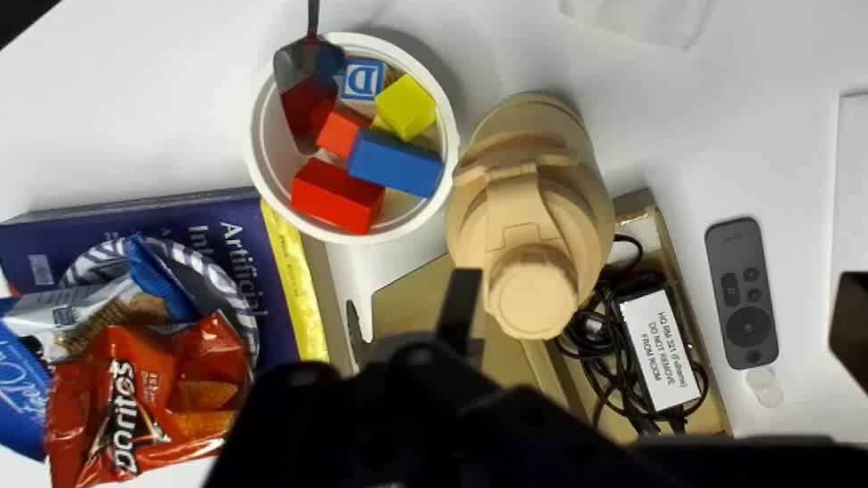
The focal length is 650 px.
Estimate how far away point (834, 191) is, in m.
0.536
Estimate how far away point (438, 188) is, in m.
0.472
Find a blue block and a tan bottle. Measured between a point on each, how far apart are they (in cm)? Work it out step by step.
Blue block: at (390, 164), depth ~ 45.7 cm
Tan bottle: at (529, 221), depth ~ 28.8 cm
Difference in the image plane ~ 10.6 cm
Depth difference = 45.7 - 28.8 = 16.9 cm
Total distance = sqrt(difference in the image plane**2 + depth difference**2) = sqrt(10.6**2 + 16.9**2) = 19.9 cm
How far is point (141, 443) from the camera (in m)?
0.457
